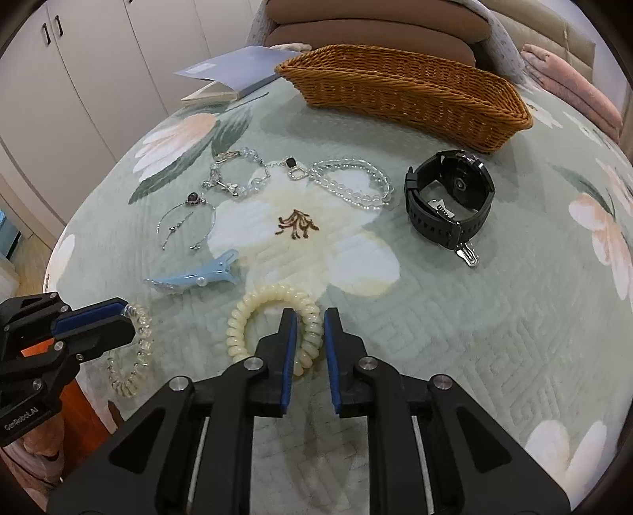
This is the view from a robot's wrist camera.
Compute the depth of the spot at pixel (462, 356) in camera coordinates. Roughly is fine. Somewhere near 4 in.
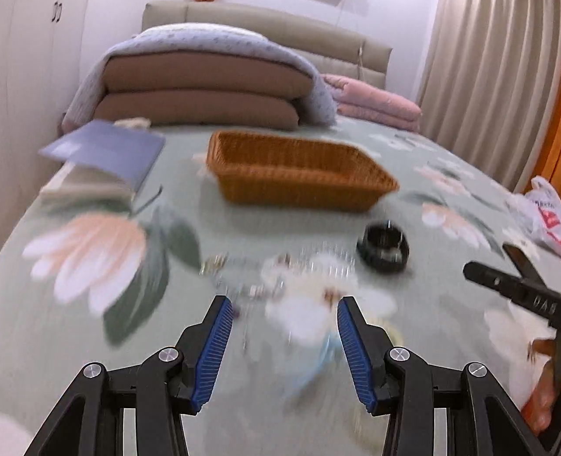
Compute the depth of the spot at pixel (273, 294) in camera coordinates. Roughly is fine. Somewhere near 10 in.
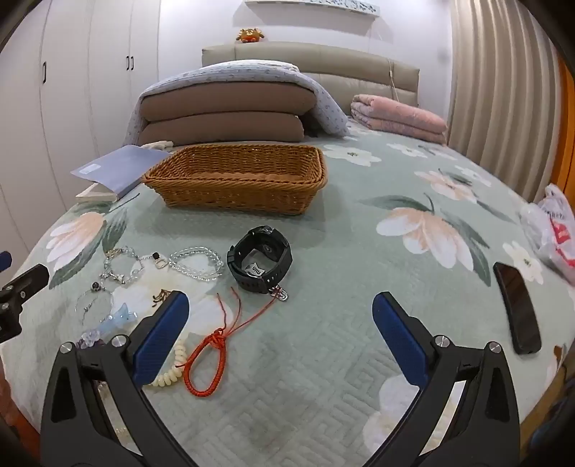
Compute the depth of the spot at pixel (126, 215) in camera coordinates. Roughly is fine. Somewhere near 13 in.
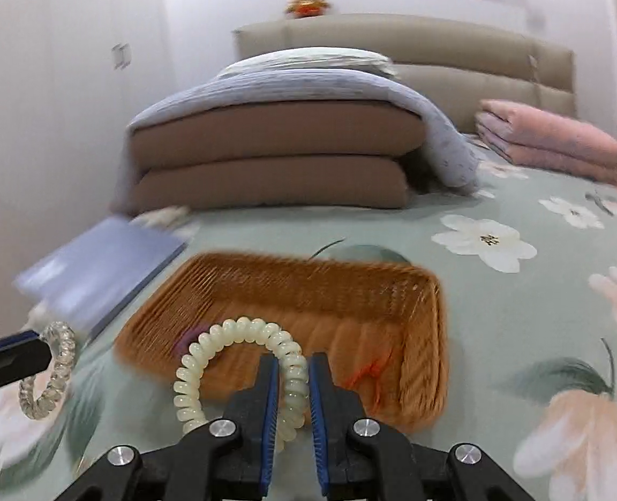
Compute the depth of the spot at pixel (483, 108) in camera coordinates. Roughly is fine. Somewhere near 51 in.
